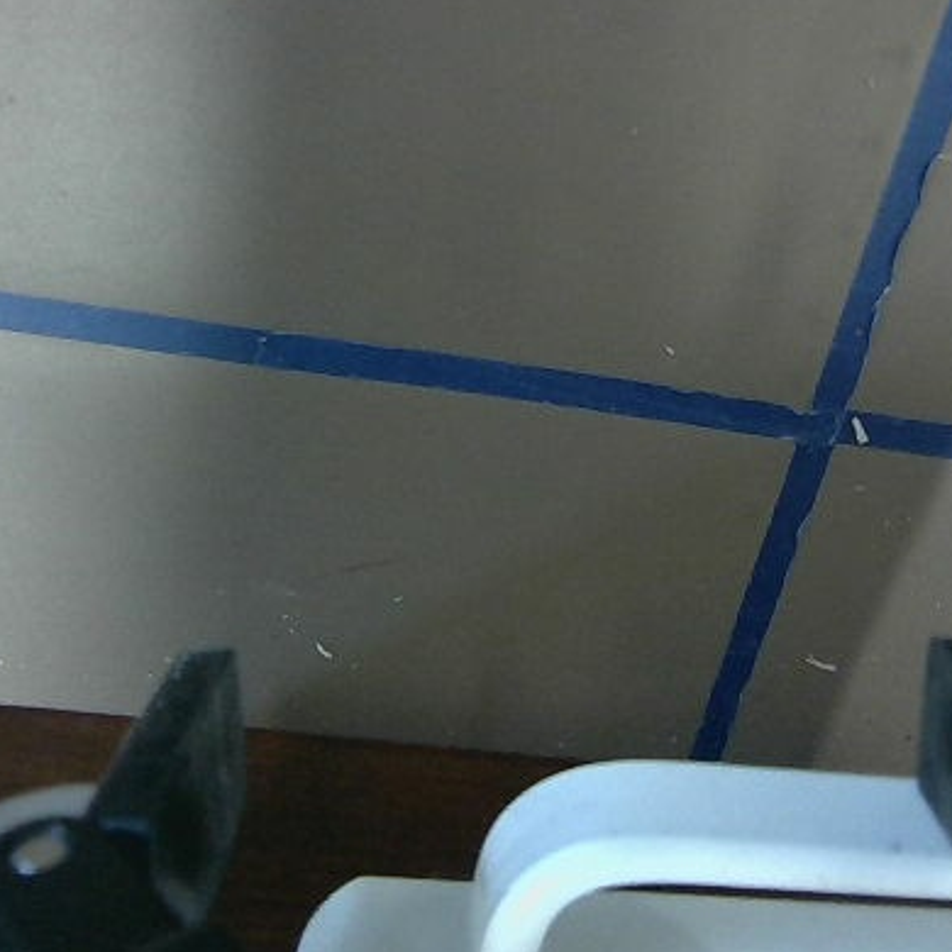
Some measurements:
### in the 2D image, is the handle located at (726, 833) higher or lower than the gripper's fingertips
lower

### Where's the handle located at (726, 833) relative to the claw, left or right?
right

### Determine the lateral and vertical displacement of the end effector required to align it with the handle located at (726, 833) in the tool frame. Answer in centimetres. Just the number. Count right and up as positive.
[2.3, -3.2]

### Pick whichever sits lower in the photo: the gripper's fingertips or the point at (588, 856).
the point at (588, 856)

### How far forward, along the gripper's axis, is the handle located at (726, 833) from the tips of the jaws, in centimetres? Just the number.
0.7

